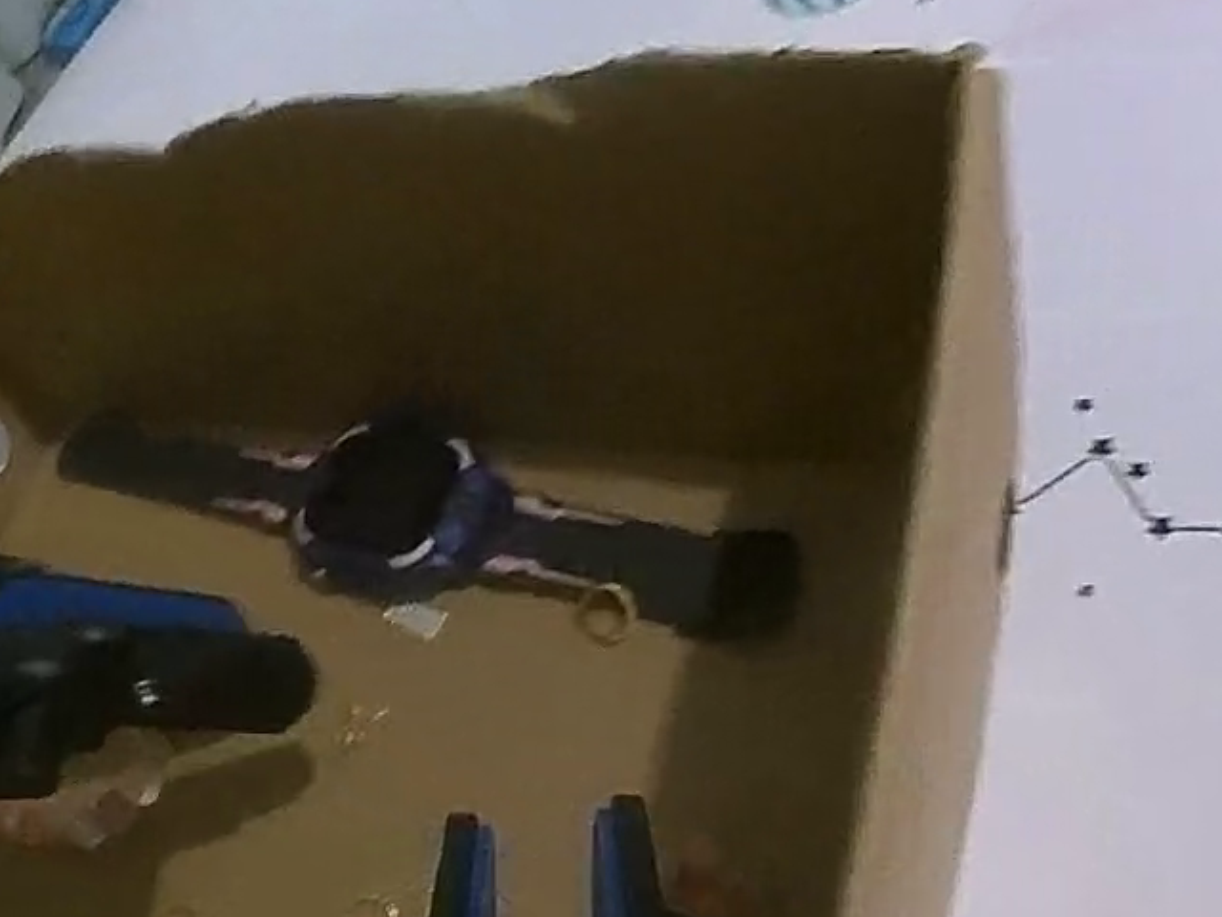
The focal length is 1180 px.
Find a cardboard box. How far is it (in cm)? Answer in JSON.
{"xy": [688, 285], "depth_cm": 21.3}
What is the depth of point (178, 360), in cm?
29.5
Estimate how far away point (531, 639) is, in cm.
25.8
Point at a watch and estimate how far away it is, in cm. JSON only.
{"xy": [401, 511], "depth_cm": 27.0}
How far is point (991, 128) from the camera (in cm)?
15.3
